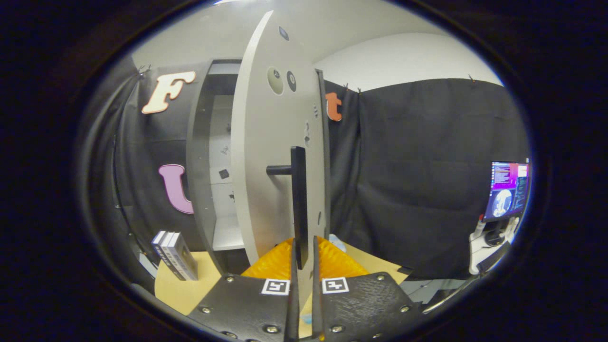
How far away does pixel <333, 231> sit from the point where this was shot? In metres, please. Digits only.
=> 1.221
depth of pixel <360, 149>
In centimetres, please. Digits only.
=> 125.7
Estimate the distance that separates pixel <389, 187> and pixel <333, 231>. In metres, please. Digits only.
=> 0.612
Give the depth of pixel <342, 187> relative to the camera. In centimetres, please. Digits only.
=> 116.7
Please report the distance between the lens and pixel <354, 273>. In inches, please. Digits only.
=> 3.2
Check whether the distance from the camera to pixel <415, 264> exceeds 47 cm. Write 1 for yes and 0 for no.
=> 1
